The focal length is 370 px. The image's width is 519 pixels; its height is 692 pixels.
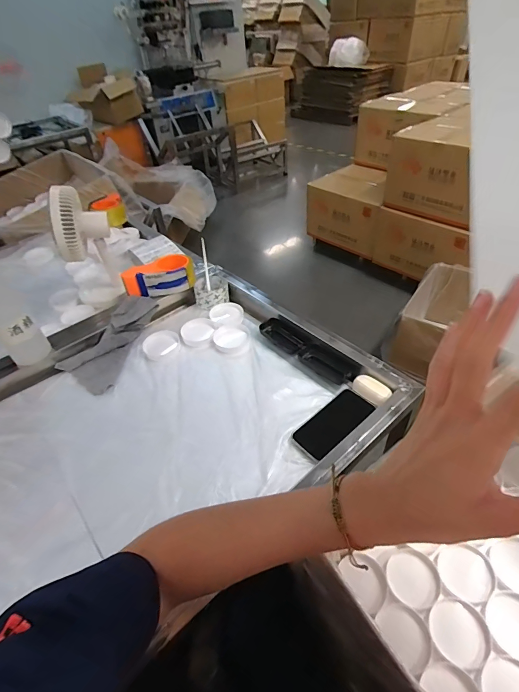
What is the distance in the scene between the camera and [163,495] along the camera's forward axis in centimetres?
55.6

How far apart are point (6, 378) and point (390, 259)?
1870mm

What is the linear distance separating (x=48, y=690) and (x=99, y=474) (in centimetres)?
38.4

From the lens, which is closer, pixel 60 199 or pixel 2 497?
pixel 2 497

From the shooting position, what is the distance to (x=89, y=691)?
9.85 inches

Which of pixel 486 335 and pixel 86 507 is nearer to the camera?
pixel 486 335

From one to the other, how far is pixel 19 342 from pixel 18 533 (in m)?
0.358

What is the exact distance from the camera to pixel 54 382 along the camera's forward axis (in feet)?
2.454

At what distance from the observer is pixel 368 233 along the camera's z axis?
208.1cm

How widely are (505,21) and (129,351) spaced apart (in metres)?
0.756

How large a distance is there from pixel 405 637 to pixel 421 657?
0.088 feet

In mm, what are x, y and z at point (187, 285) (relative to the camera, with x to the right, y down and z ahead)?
(-174, -147, 888)

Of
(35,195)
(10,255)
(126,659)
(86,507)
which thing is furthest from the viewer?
(35,195)

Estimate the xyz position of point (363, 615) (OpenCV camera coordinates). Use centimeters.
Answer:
(10.6, 27.3, 36.9)

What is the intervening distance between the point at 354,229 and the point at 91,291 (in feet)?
5.445

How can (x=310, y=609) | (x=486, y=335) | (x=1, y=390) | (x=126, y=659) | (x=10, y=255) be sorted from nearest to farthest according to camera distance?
(x=486, y=335) < (x=126, y=659) < (x=310, y=609) < (x=1, y=390) < (x=10, y=255)

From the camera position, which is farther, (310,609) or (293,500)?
(310,609)

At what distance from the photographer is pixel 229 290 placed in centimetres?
90.5

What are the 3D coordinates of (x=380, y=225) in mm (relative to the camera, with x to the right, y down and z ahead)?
(661, -660, 2002)

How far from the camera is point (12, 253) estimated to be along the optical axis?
3.813 feet

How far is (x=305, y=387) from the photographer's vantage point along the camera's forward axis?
2.238ft

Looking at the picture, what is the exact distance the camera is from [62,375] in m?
0.758

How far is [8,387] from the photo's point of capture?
0.734 metres
